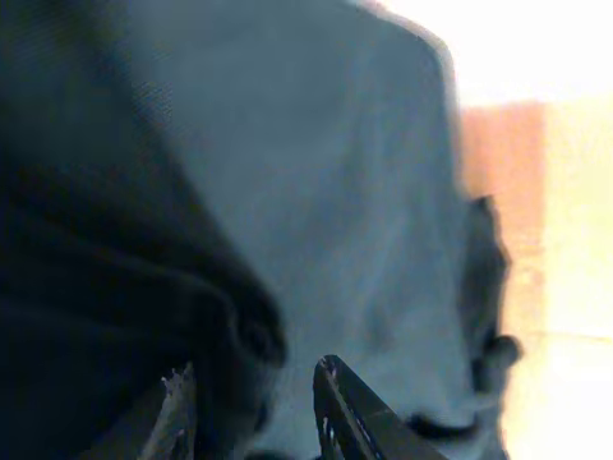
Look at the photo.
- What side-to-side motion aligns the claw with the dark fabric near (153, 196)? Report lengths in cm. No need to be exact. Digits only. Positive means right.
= -2
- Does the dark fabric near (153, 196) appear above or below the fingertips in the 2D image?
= above
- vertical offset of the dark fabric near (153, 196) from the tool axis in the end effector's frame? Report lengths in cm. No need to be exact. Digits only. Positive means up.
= 4
